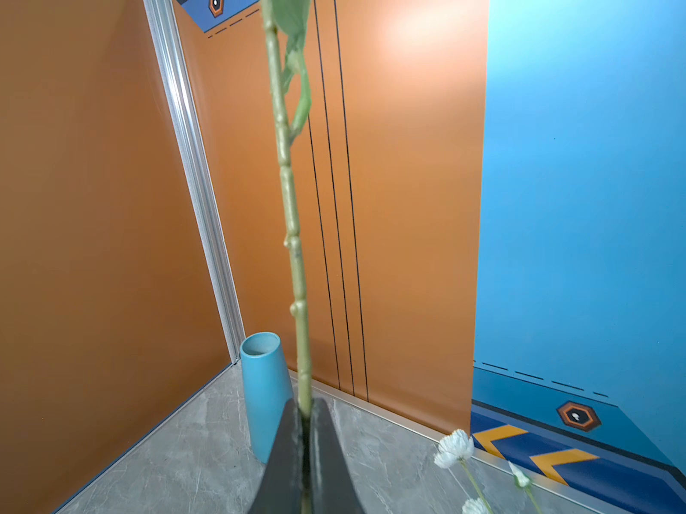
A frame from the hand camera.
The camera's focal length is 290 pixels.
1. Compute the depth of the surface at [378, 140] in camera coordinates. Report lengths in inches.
18.6
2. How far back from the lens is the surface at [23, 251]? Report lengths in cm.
42.6
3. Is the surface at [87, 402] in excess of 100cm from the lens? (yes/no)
No
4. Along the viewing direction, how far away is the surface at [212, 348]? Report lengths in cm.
79.1
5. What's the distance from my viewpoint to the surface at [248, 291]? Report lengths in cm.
76.9
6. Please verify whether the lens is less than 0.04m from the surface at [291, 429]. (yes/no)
No
